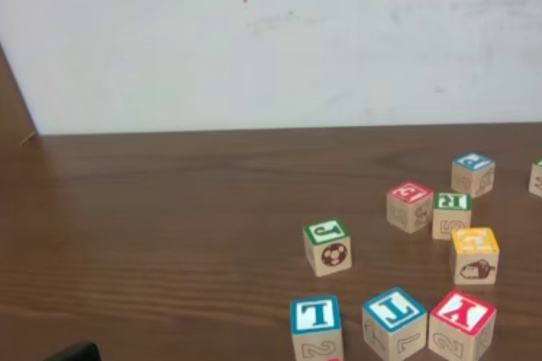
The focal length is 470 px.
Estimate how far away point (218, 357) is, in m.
0.310
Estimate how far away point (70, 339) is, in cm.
33.5
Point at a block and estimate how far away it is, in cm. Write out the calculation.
Location: (463, 318)
Opposite edges: (443, 357), (477, 298)
Size in pixels = sqrt((477 - 443)^2 + (357 - 298)^2) = 68 px
Actual size: about 4.2 cm
Depth = focal length * actual size / size in pixels = 470 * 4.2 / 68 = 29.0 cm
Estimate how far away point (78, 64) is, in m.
0.639
